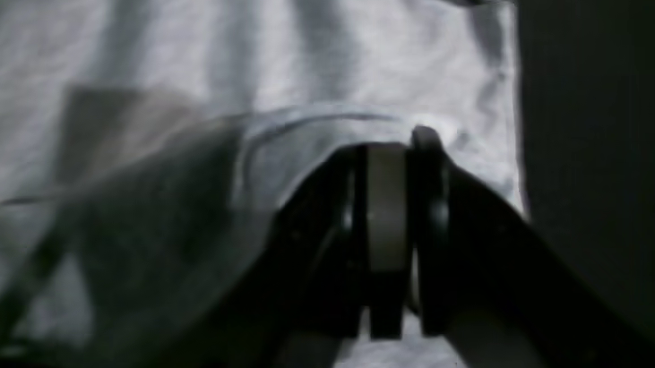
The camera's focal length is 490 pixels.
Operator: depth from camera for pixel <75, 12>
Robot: 7.1 inches or so.
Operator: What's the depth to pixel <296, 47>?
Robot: 8.8 inches.
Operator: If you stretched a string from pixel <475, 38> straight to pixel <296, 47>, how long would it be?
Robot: My estimate is 5.1 inches.
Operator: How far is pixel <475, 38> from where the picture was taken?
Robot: 11.5 inches from the camera.
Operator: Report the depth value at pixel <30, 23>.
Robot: Pixel <30, 23> sits about 6.8 inches away.
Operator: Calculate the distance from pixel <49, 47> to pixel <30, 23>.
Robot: It's about 0.3 inches.
